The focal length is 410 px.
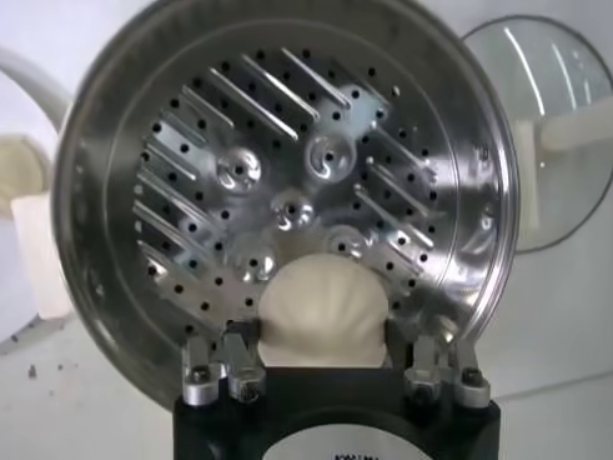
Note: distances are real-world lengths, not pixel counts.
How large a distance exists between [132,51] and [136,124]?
6.9 cm

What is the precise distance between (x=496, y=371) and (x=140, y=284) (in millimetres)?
476

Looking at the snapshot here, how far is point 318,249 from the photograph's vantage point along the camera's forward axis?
33.2cm

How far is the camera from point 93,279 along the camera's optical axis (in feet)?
0.866

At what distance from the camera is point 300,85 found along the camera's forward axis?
31.6cm

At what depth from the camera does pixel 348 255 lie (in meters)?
0.337

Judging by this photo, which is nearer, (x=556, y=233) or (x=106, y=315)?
(x=106, y=315)

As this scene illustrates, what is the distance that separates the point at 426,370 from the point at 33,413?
0.483 m

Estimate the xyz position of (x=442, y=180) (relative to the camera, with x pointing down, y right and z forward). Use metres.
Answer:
(-0.041, 0.113, 0.341)

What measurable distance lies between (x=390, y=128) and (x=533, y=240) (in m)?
0.331

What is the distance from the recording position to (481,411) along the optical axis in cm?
13.9

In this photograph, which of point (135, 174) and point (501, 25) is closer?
point (135, 174)

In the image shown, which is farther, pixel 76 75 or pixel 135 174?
pixel 76 75

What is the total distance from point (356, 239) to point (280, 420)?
0.716 feet

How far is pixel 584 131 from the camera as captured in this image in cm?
44.6

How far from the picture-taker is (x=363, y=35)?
30.9 centimetres

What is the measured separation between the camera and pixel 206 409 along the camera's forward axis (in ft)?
0.444

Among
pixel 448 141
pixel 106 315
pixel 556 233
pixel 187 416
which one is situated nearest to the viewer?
pixel 187 416

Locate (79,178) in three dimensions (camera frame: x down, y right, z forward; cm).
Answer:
(-3.2, -14.2, 25.2)

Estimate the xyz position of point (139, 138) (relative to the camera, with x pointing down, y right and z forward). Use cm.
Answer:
(-6.8, -12.4, 30.1)

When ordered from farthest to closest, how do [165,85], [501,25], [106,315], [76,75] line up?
[501,25]
[76,75]
[165,85]
[106,315]

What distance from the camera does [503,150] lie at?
0.273m

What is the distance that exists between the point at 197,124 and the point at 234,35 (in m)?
0.070
